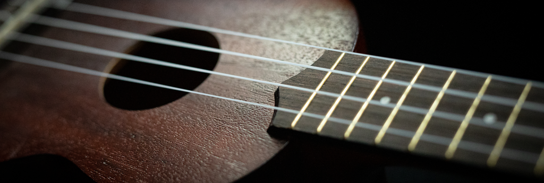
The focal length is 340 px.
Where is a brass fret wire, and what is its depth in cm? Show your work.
Pixel: (508, 128)
Edges: (490, 166), (529, 82)
Apparent span = √((529 − 490)² + (166 − 82)²) = 93 px
Physical span ≈ 3.8 cm
Depth = focal length × physical span / apparent span = 340 × 3.8 / 93 = 13.9 cm
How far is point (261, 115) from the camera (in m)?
0.18
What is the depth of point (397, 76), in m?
0.17
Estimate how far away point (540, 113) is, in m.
0.14
